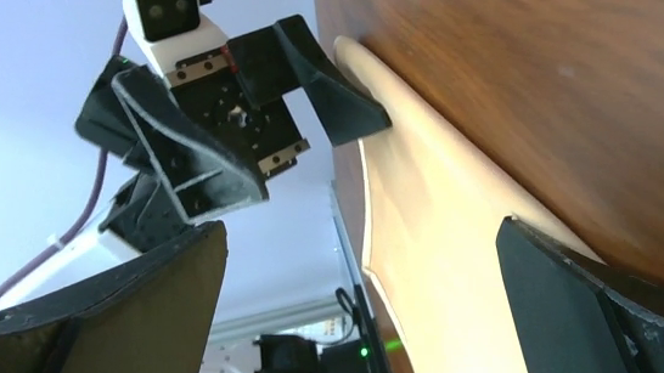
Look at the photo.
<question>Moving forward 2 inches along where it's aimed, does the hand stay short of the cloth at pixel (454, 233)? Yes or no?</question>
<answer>No</answer>
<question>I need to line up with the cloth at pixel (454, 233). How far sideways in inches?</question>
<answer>right: 1.6</answer>
